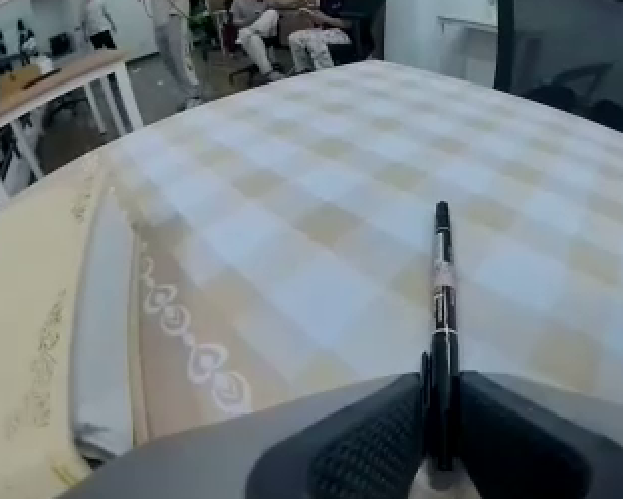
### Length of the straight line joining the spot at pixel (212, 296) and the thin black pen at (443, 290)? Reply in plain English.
The straight-line distance between the spot at pixel (212, 296) and the thin black pen at (443, 290) is 12.1 cm.

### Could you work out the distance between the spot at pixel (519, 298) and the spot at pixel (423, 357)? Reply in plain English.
A string stretched from the spot at pixel (519, 298) to the spot at pixel (423, 357) would measure 6.2 cm.

